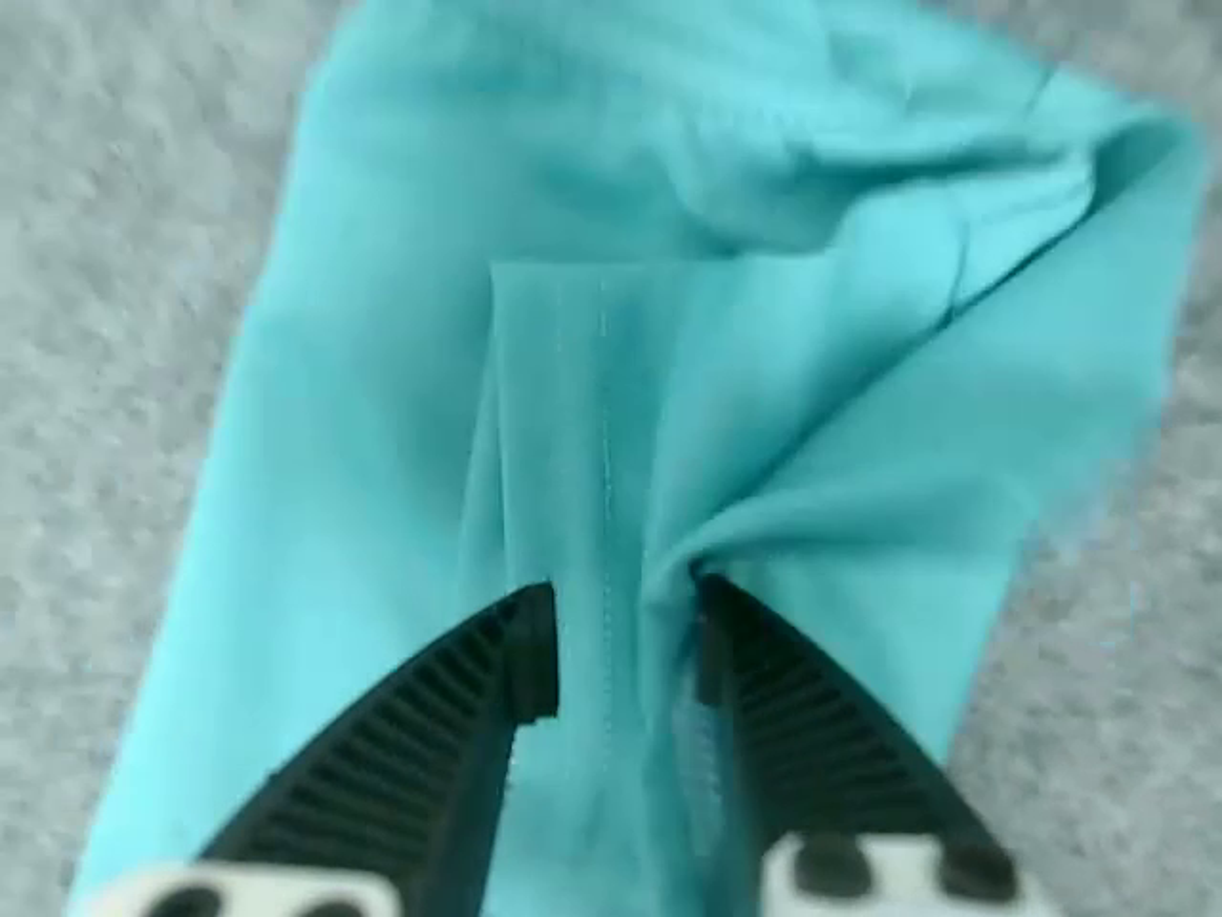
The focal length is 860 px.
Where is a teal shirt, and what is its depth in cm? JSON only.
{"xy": [841, 497], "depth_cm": 12.8}
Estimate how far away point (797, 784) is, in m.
0.09
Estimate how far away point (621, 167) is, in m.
0.14
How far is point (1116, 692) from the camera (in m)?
0.14
